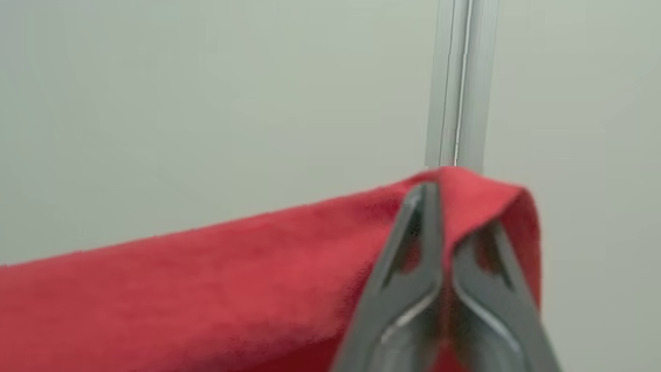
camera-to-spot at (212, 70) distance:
78.4 centimeters
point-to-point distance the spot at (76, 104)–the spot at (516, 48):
59.1 centimeters
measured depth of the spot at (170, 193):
80.2 centimeters
